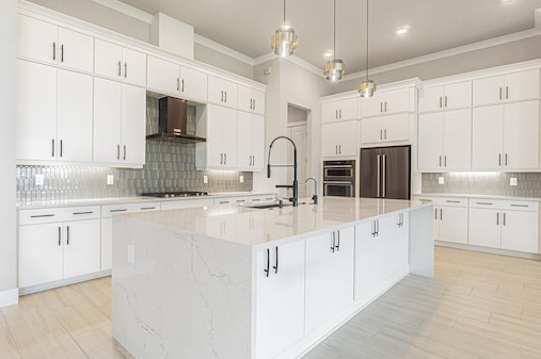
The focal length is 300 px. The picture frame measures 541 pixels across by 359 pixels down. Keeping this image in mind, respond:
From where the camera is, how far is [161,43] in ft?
13.6

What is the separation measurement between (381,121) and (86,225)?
498cm

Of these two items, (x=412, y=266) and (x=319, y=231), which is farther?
(x=412, y=266)

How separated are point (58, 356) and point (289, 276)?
1.58 metres

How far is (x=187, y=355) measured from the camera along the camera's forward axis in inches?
60.4

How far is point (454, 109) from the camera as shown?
17.1 feet

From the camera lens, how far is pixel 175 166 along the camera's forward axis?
4580 millimetres

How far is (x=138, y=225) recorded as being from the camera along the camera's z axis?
1.84 m

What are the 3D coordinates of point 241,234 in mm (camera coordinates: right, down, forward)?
(-139, 260, 1414)

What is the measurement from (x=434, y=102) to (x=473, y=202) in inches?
70.8

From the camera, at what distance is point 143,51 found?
12.4ft

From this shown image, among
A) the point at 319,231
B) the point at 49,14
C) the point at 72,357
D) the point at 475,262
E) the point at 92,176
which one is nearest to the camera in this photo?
the point at 319,231

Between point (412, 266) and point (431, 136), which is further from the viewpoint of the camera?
point (431, 136)

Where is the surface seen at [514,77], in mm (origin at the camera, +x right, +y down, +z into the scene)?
(3642, -1538, 4699)

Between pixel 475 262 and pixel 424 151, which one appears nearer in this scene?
pixel 475 262

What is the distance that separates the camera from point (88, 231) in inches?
124

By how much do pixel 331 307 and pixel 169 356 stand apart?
120 centimetres

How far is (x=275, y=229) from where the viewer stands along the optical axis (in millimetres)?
1540

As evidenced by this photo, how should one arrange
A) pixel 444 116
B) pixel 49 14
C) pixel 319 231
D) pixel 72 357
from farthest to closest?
pixel 444 116 > pixel 49 14 > pixel 72 357 > pixel 319 231

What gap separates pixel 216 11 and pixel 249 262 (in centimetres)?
399

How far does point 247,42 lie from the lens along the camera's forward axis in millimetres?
5087

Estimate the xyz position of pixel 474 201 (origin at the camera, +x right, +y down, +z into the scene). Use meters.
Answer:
(3.20, 0.35, 4.96)

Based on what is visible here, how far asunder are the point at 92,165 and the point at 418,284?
393 cm
